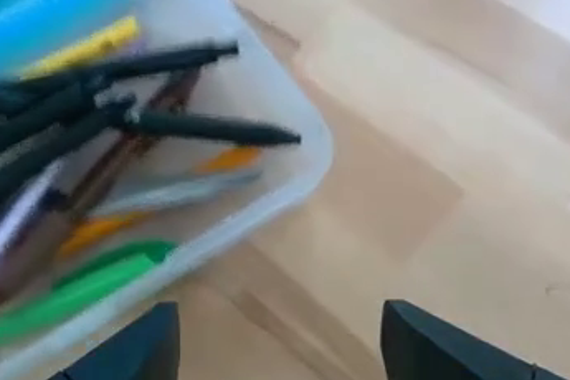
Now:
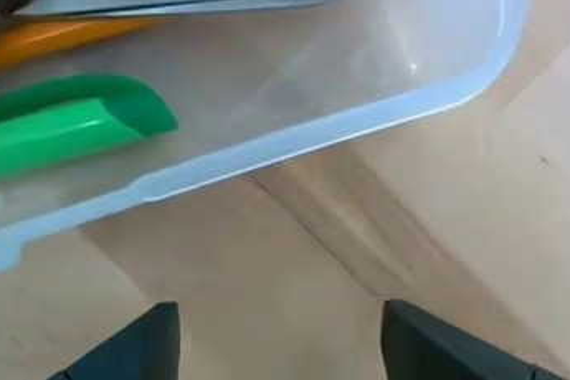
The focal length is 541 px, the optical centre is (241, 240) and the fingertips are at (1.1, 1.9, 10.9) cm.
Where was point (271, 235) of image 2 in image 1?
[260, 349]
